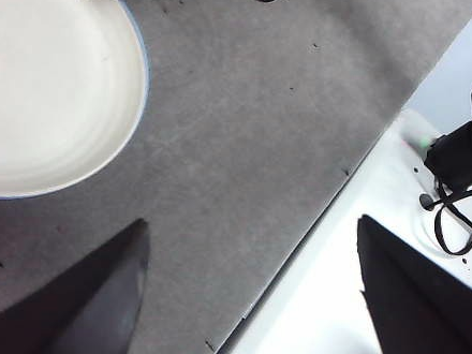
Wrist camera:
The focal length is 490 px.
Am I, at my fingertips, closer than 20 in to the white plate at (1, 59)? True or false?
true
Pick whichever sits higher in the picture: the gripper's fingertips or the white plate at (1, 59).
the white plate at (1, 59)
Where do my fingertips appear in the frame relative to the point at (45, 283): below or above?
above
